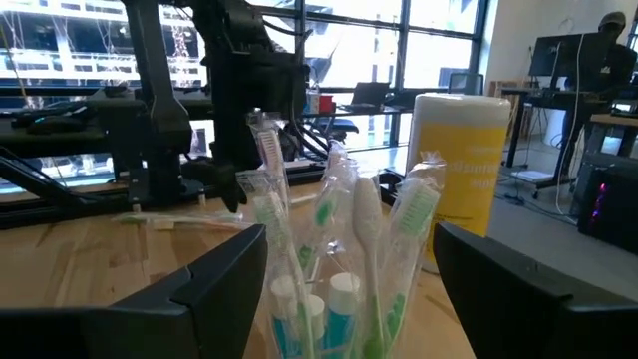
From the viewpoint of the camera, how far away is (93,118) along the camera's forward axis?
91.0cm

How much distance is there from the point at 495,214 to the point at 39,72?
3910 mm

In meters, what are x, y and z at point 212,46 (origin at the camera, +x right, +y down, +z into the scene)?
(-0.133, -0.157, 0.379)

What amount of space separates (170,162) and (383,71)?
3.90 m

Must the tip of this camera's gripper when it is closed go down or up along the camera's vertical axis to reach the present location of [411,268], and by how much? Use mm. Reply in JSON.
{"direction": "down", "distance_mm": 32}

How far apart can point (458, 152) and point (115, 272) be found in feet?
1.37

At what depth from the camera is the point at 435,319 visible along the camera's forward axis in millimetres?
324

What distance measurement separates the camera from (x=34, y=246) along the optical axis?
423mm

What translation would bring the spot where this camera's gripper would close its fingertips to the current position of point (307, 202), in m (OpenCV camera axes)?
(-0.044, 0.025, 0.491)

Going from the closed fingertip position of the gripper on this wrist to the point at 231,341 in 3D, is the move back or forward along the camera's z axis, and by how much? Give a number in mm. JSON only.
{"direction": "back", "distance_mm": 34}

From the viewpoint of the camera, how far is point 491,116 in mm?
337

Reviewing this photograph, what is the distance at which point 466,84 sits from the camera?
170.16 inches

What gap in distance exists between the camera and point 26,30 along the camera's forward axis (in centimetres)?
251.7

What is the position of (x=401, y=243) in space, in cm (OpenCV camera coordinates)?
(4.2, 3.6, 17.8)

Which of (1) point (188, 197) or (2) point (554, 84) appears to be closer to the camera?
(1) point (188, 197)

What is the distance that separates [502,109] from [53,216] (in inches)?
25.04

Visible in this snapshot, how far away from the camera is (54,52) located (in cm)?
260.8

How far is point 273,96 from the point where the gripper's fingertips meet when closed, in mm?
286

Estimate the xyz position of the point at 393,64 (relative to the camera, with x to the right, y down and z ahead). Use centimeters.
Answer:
(87.0, -147.5, 413.9)

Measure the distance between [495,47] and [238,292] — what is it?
528.1 centimetres

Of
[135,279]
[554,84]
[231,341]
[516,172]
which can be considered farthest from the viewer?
[516,172]

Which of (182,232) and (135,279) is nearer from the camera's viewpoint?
(135,279)

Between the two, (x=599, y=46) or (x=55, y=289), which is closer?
(x=55, y=289)

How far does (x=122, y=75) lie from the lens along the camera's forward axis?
2.82 meters

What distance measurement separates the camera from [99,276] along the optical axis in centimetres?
37.0

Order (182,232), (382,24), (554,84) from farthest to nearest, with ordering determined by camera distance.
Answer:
(382,24) → (554,84) → (182,232)

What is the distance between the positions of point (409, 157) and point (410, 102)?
2.59m
